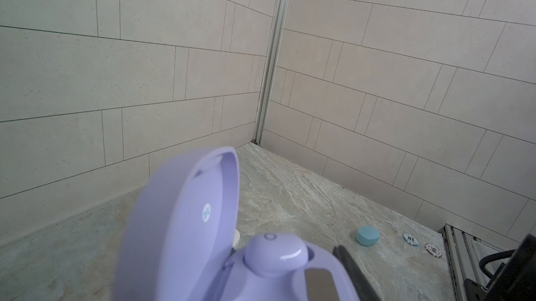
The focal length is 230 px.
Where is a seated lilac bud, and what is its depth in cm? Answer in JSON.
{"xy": [273, 254], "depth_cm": 7.6}
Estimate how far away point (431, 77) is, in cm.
66.5
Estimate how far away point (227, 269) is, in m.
0.077
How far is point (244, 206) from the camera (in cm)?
59.1
